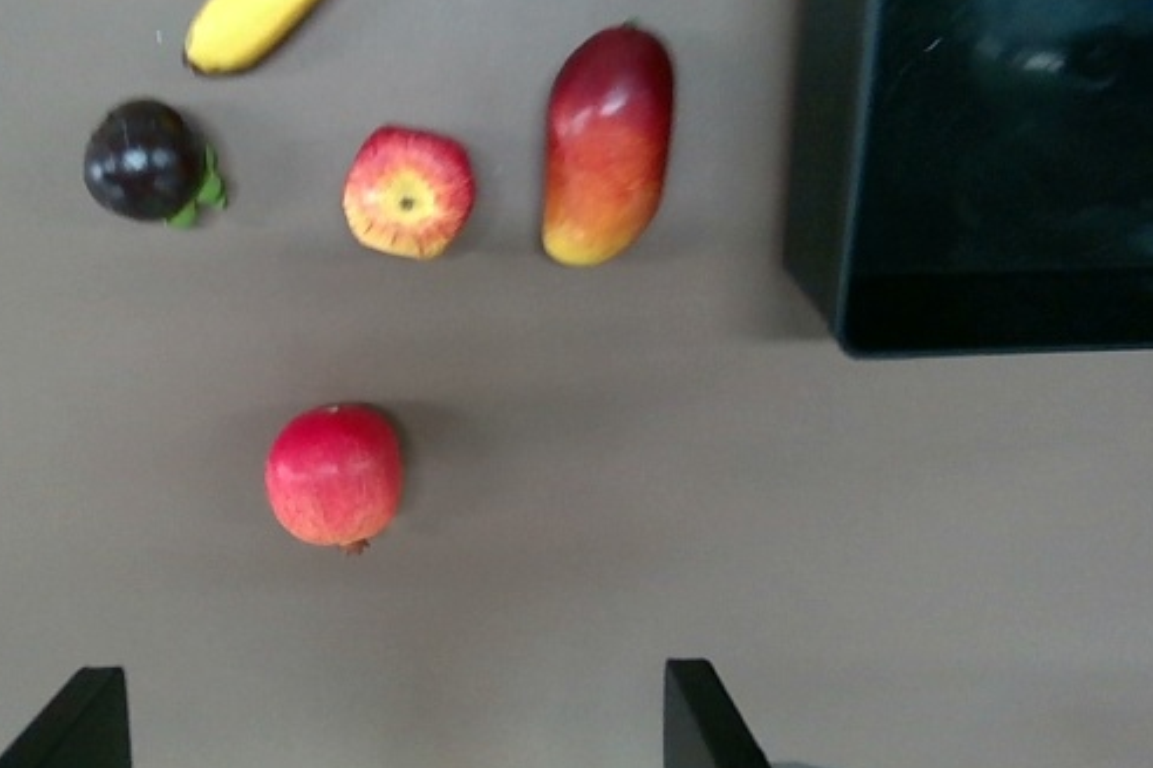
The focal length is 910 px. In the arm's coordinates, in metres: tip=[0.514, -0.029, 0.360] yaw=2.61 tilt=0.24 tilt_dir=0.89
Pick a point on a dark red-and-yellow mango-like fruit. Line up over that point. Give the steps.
Dark red-and-yellow mango-like fruit: pixel (603, 146)
Where the gripper would land: (463, 247)
Offset right in the image ≈ 0.070 m
Offset up in the image ≈ 0.060 m
Image right, in the arm's axes = (cos(yaw), sin(yaw)) = (cos(2.61), sin(2.61)) = (-0.862, 0.507)
Image up, in the arm's axes = (-sin(yaw), cos(yaw)) = (-0.507, -0.862)
Move = offset right * image right + offset up * image up = 0.070 * (-0.862, 0.507) + 0.060 * (-0.507, -0.862) = (-0.091, -0.016) m
New position = tip + move = (0.514, -0.029) + (-0.091, -0.016) = (0.423, -0.045) m
Distance to move = sqrt((-0.091)^2 + (-0.016)^2) = 0.092 m
Lined up before the move (within 0.02 m)? 0.092 >= 0.02, so no
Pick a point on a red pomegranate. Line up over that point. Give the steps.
Red pomegranate: pixel (333, 474)
Where the gripper would land: (463, 247)
Offset right in the image ≈ -0.069 m
Offset up in the image ≈ -0.110 m
Image right, in the arm's axes = (cos(yaw), sin(yaw)) = (cos(2.61), sin(2.61)) = (-0.862, 0.507)
Image up, in the arm's axes = (-sin(yaw), cos(yaw)) = (-0.507, -0.862)
Move = offset right * image right + offset up * image up = -0.069 * (-0.862, 0.507) + (-0.110) * (-0.507, -0.862) = (0.115, 0.060) m
New position = tip + move = (0.514, -0.029) + (0.115, 0.060) = (0.629, 0.031) m
Distance to move = sqrt(0.115^2 + 0.060^2) = 0.130 m
Lined up before the move (within 0.02 m)? 0.130 >= 0.02, so no
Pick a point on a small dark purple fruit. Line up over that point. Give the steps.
Small dark purple fruit: pixel (144, 160)
Where the gripper would land: (463, 247)
Offset right in the image ≈ -0.154 m
Offset up in the image ≈ 0.057 m
Image right, in the arm's axes = (cos(yaw), sin(yaw)) = (cos(2.61), sin(2.61)) = (-0.862, 0.507)
Image up, in the arm's axes = (-sin(yaw), cos(yaw)) = (-0.507, -0.862)
Move = offset right * image right + offset up * image up = -0.154 * (-0.862, 0.507) + 0.057 * (-0.507, -0.862) = (0.104, -0.127) m
New position = tip + move = (0.514, -0.029) + (0.104, -0.127) = (0.618, -0.156) m
Distance to move = sqrt(0.104^2 + (-0.127)^2) = 0.164 m
Lined up before the move (within 0.02 m)? 0.164 >= 0.02, so no
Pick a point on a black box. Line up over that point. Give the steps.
Black box: pixel (828, 73)
Where the gripper would land: (463, 247)
Offset right in the image ≈ 0.174 m
Offset up in the image ≈ 0.093 m
Image right, in the arm's axes = (cos(yaw), sin(yaw)) = (cos(2.61), sin(2.61)) = (-0.862, 0.507)
Image up, in the arm's axes = (-sin(yaw), cos(yaw)) = (-0.507, -0.862)
Move = offset right * image right + offset up * image up = 0.174 * (-0.862, 0.507) + 0.093 * (-0.507, -0.862) = (-0.197, 0.008) m
New position = tip + move = (0.514, -0.029) + (-0.197, 0.008) = (0.317, -0.021) m
Distance to move = sqrt((-0.197)^2 + 0.008^2) = 0.197 m
Lined up before the move (within 0.02 m)? 0.197 >= 0.02, so no
